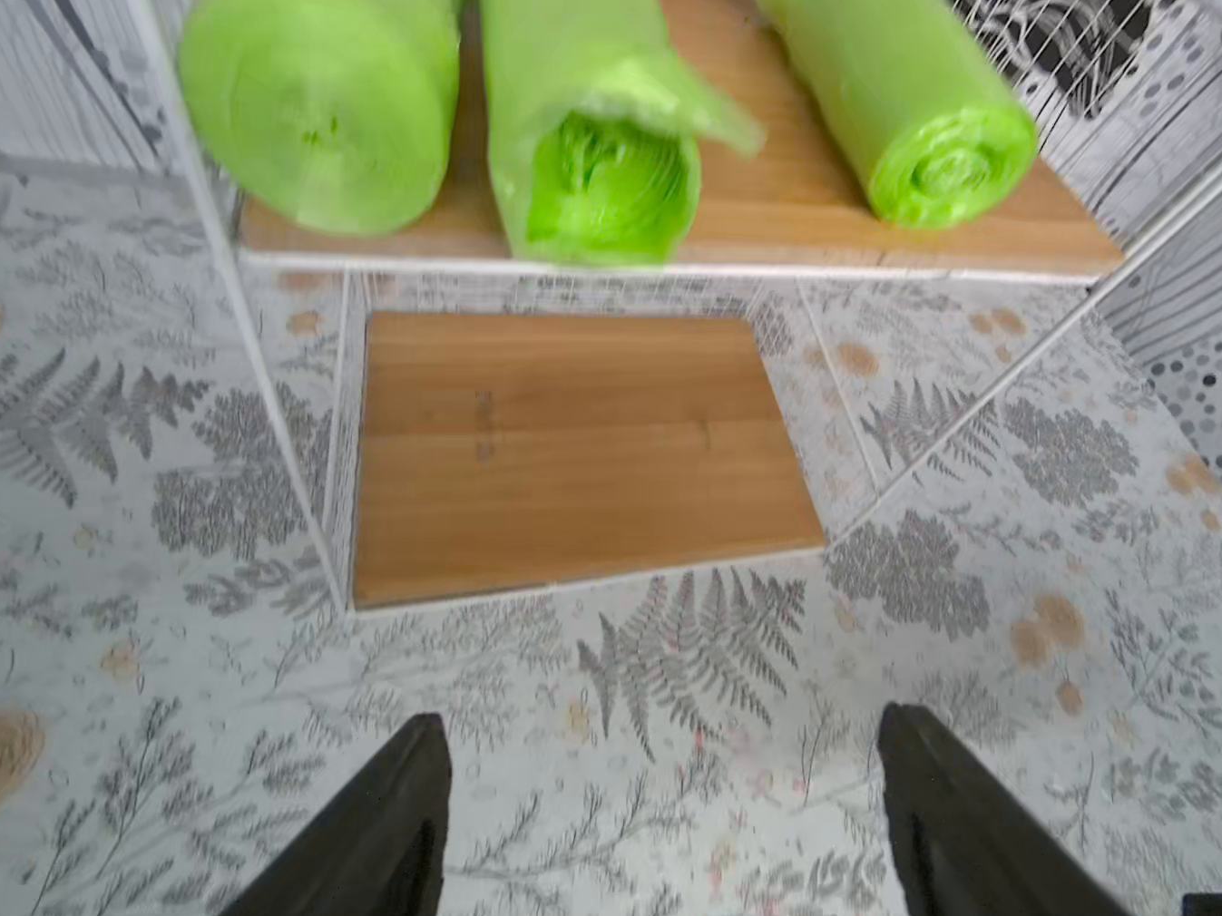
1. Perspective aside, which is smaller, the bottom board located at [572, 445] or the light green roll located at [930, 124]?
the light green roll
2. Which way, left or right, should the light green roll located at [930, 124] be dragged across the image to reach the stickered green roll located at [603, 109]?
left
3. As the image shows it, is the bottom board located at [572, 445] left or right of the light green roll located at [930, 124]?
left
